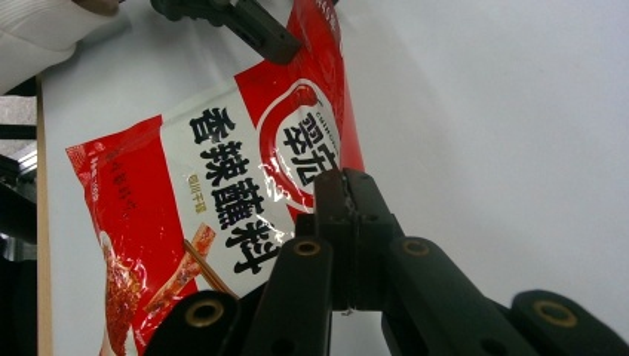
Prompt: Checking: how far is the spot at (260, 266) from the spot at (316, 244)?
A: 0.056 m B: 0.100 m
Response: B

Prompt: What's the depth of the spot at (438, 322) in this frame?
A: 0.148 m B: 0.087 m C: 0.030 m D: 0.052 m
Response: D

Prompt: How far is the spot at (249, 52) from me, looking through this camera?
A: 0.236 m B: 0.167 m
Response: A

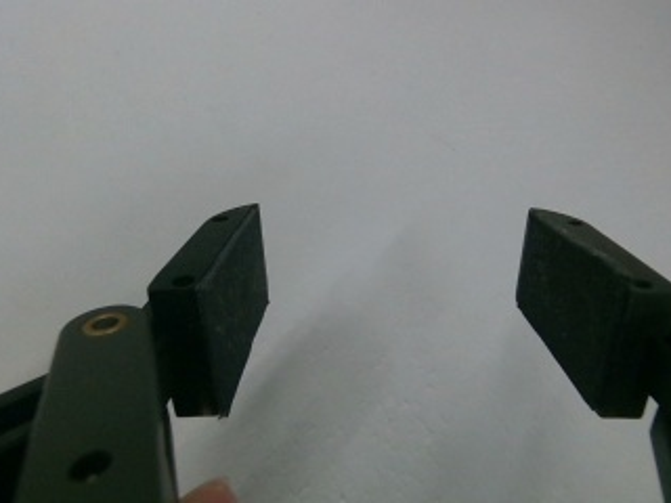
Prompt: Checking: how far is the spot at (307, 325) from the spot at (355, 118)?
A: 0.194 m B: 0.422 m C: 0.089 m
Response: C

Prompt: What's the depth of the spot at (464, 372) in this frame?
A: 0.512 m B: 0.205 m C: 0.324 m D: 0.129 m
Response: D

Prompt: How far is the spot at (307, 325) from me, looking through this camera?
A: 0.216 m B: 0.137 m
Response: B

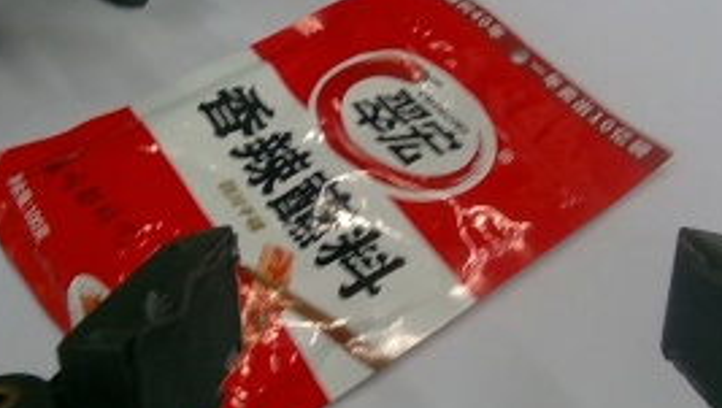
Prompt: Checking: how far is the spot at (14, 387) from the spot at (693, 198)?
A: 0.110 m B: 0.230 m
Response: B

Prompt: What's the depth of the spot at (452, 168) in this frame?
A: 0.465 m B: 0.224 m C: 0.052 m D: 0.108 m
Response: B

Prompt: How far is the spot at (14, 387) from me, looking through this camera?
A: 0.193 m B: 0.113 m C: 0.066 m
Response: C

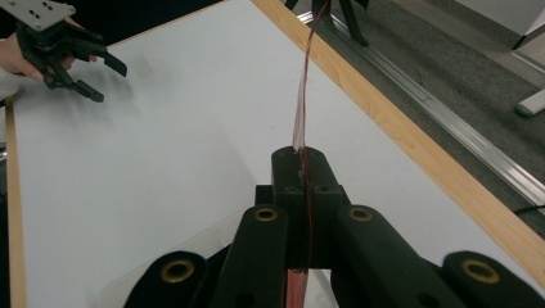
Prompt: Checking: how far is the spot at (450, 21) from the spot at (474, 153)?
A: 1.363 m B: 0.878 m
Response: B

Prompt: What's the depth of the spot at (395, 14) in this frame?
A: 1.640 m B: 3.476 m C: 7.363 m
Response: A

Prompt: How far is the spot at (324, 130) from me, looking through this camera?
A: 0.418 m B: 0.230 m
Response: A

